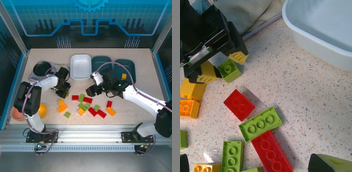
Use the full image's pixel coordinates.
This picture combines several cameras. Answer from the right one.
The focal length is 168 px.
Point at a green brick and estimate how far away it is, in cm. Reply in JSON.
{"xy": [229, 69], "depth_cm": 29.8}
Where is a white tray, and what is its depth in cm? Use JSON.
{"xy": [339, 43], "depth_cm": 26.4}
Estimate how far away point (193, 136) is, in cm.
30.8
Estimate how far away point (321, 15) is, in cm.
29.1
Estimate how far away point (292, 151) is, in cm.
24.3
